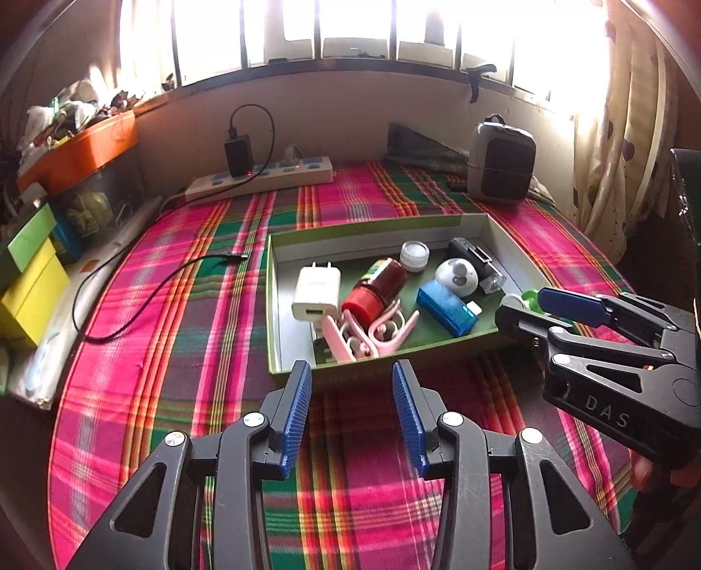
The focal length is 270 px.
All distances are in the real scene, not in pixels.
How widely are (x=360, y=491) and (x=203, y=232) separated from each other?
1.127 feet

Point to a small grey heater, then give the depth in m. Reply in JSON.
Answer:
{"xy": [501, 164], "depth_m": 0.324}

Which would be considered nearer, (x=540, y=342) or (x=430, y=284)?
(x=540, y=342)

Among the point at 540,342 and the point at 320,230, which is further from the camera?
the point at 320,230

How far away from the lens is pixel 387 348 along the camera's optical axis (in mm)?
177

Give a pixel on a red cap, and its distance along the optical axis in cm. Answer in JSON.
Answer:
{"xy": [363, 305], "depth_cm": 18.9}

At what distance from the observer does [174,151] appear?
0.401 meters

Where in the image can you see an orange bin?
[83,147]

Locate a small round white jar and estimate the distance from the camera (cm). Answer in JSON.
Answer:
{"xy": [413, 256], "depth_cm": 24.3}

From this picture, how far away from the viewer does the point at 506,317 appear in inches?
5.31

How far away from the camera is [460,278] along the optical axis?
0.723 ft

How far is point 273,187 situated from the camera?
1.306 feet

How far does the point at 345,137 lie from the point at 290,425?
1.698 feet

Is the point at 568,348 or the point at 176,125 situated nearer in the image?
the point at 568,348

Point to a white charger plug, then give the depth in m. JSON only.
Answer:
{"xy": [316, 293], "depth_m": 0.191}

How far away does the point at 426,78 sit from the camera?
0.376 meters

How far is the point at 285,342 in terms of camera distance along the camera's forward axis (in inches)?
7.82

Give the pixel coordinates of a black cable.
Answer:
(153, 294)

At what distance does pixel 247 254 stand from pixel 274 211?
0.095 m

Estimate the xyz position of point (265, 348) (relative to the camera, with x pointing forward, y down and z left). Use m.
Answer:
(0.198, 0.038, 0.065)

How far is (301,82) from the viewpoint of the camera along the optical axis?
1.207 feet

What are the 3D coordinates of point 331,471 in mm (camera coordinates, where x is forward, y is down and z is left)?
(137, 103, 11)

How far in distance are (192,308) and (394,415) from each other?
0.200m
